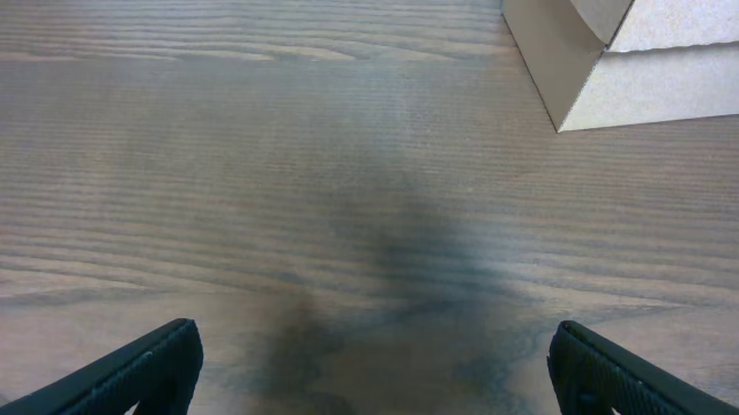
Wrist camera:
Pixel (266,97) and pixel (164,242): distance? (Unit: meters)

0.119m

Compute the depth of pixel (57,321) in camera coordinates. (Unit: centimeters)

18.8cm

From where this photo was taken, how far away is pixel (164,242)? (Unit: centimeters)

20.9cm

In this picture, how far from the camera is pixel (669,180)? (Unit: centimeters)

21.5cm

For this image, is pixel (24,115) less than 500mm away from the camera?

yes

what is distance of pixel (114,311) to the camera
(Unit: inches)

7.5in

